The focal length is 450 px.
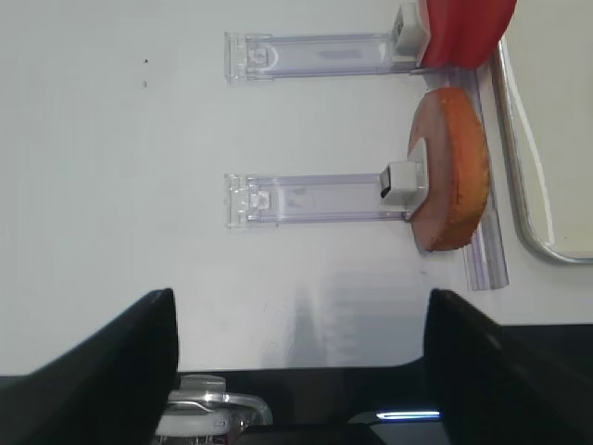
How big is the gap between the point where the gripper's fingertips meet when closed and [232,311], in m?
0.19

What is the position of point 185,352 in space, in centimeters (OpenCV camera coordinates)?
(-7.2, 9.8, 29.5)

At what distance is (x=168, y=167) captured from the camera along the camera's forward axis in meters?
0.33

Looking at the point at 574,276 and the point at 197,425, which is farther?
the point at 574,276

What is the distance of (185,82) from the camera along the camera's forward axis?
34.7 centimetres

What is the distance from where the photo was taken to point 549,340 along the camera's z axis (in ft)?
0.98

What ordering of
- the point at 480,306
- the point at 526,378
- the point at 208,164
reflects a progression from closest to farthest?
the point at 526,378 → the point at 480,306 → the point at 208,164

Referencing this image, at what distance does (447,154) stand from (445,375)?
0.15 metres

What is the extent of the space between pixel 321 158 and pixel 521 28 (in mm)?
188

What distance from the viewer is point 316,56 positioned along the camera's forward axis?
0.35 metres

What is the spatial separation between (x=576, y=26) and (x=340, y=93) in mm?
191

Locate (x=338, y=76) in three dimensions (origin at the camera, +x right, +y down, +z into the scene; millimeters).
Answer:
(32, -96, 347)

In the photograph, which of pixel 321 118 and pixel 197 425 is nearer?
pixel 197 425

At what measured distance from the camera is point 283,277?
30.7 centimetres

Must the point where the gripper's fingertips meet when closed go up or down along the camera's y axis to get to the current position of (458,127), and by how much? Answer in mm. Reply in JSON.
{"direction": "up", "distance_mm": 65}

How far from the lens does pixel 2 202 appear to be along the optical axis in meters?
0.32

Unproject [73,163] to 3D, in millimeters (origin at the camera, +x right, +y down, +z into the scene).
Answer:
(-162, -28, 331)

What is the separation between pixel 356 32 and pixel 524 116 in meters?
0.14

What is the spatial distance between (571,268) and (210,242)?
0.24 metres

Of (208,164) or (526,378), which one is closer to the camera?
(526,378)

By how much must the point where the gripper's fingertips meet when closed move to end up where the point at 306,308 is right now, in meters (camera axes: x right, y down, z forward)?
(0.005, 0.043, 0.181)

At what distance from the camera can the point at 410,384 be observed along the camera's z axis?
0.29m

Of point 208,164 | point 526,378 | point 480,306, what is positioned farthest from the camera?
point 208,164

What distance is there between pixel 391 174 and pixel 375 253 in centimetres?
6.1

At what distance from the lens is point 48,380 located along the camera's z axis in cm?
7.4

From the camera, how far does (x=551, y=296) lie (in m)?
0.30

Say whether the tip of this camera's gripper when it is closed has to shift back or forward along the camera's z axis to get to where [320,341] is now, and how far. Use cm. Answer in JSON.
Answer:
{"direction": "forward", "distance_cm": 17.5}
